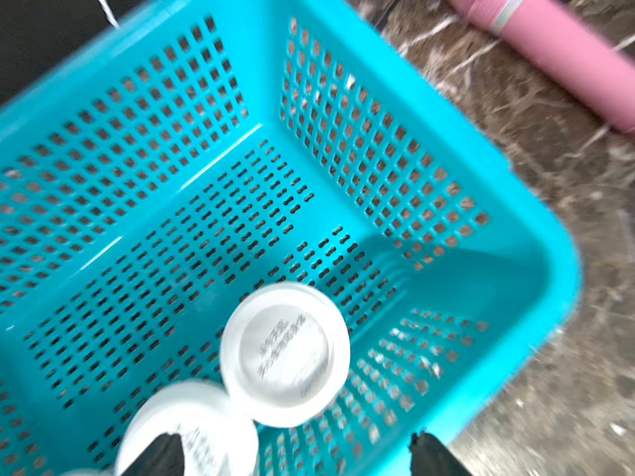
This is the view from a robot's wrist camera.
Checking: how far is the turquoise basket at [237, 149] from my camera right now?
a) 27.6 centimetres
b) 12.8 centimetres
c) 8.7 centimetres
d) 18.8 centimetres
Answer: a)
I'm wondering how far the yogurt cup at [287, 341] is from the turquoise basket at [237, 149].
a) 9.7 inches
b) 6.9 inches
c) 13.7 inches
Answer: b)
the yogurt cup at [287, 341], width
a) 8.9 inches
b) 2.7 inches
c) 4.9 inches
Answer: b)
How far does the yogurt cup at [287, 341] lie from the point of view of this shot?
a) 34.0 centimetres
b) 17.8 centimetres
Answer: b)
